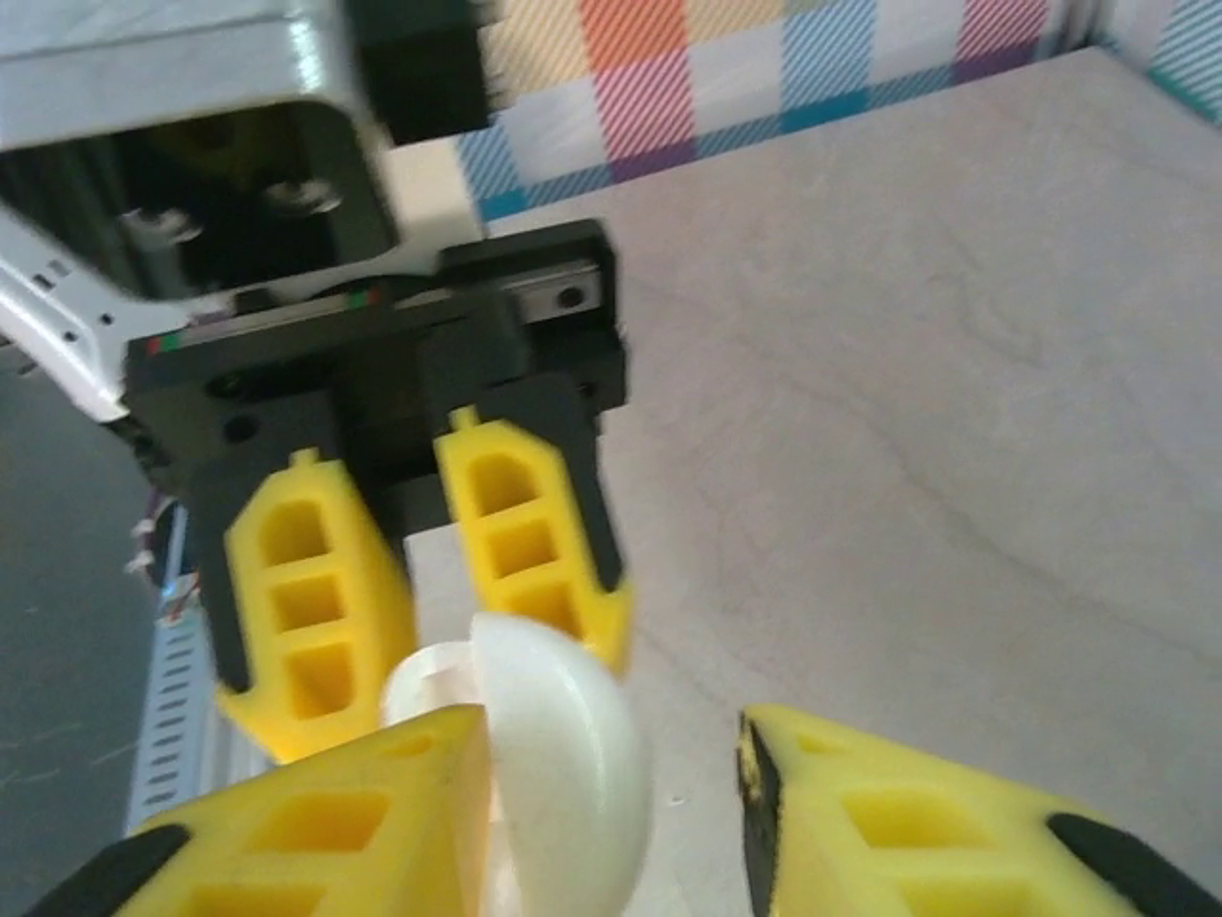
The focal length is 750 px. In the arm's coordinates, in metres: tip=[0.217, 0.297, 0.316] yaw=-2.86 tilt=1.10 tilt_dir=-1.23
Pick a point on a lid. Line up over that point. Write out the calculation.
Lid: pixel (558, 765)
Spot straight below the gripper: (614, 744)
Gap right in the image ≈ -0.008 m
Gap up in the image ≈ -0.002 m
Image right, in the arm's axes = (cos(yaw), sin(yaw)) = (cos(-2.86), sin(-2.86)) = (-0.961, -0.278)
Image up, in the arm's axes = (-sin(yaw), cos(yaw)) = (0.278, -0.961)
Move = gap right × image right + gap up × image up = -0.008 × (-0.961, -0.278) + (-0.002) × (0.278, -0.961) = (0.007, 0.004) m
Goal = tip + move = (0.217, 0.297) + (0.007, 0.004) = (0.224, 0.301) m
Length of the move = √(0.007² + 0.004²) = 0.008 m
Already lined up (within 0.02 m)? 0.008 < 0.02, so yes
